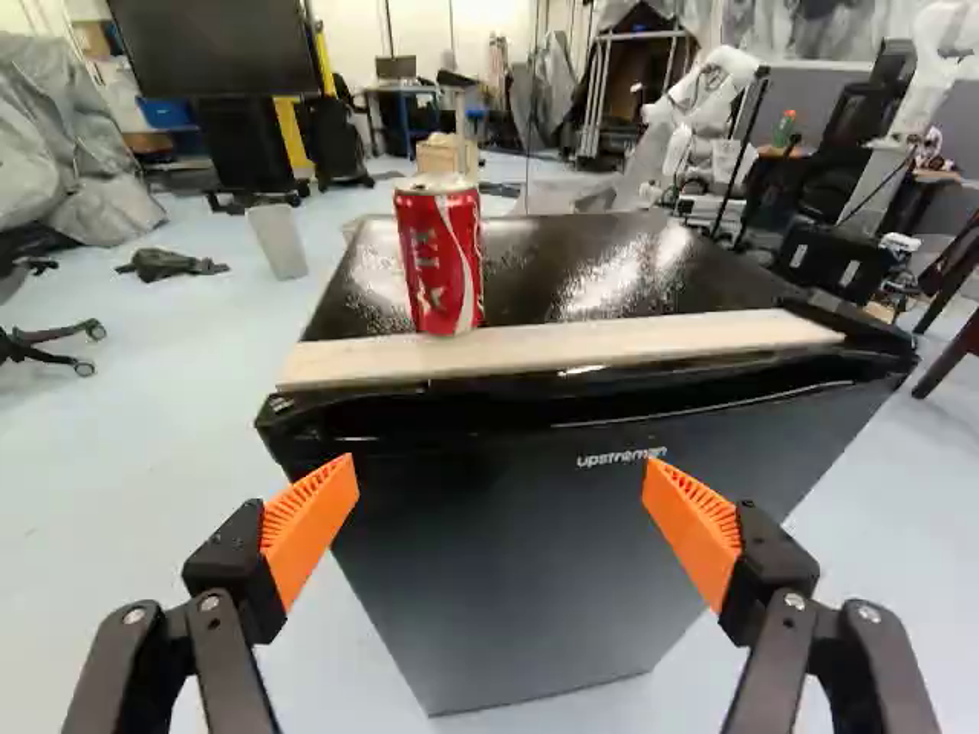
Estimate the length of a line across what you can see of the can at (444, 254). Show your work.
Actual size ≈ 5.4 cm
Edge pixels: (402, 259), (480, 251)
Size in pixels = √((480 − 402)² + (259 − 251)²) = 78 px
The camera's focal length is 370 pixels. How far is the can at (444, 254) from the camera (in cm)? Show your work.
Distance = focal length × actual size / size in pixels = 370 × 5.4 / 78 = 25.6 cm
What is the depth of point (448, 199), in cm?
22.8
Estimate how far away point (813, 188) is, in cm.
204.7
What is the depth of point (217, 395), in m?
1.457
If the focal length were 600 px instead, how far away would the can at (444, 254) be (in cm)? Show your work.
Distance = focal length × actual size / size in pixels = 600 × 5.4 / 78 = 41.5 cm
